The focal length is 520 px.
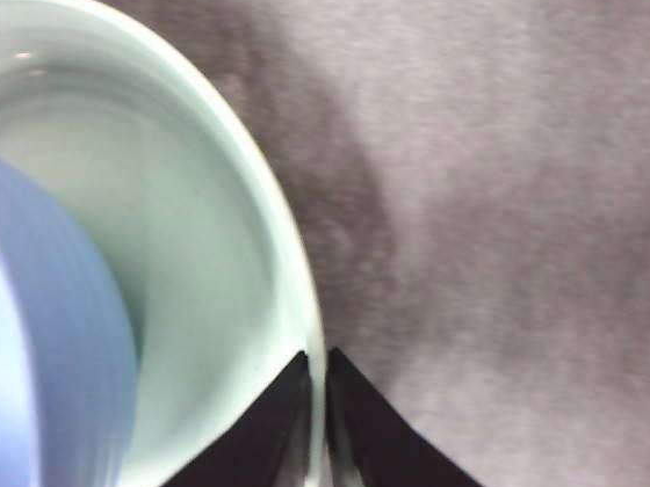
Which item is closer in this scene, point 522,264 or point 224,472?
point 224,472

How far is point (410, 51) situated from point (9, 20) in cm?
10.8

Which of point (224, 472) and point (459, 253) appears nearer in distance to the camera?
point (224, 472)

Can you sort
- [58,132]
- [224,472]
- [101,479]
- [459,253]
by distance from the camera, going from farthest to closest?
[58,132]
[459,253]
[101,479]
[224,472]

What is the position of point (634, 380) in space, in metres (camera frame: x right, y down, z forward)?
(0.068, 0.030, 0.117)

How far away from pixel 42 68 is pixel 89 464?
11.1 cm

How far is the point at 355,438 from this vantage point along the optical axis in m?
0.083

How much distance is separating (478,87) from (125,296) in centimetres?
11.0

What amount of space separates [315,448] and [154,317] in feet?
0.207

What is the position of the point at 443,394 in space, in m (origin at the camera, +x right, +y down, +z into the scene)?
(0.029, 0.038, 0.131)

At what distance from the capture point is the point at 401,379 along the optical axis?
0.440ft

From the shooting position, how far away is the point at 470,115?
127 millimetres

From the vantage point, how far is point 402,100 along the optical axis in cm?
13.2

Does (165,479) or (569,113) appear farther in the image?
(165,479)

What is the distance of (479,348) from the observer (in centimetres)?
12.8

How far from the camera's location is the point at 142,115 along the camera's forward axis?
143 millimetres

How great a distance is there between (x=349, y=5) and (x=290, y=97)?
28 mm

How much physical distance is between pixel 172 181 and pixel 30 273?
0.170 feet

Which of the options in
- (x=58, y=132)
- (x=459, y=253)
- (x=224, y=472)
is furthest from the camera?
(x=58, y=132)

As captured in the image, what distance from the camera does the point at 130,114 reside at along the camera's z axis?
14.5 cm

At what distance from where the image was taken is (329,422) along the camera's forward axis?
0.108m

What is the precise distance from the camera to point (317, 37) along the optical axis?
0.456ft

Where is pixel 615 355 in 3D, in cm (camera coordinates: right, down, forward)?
(6.5, 2.5, 11.8)
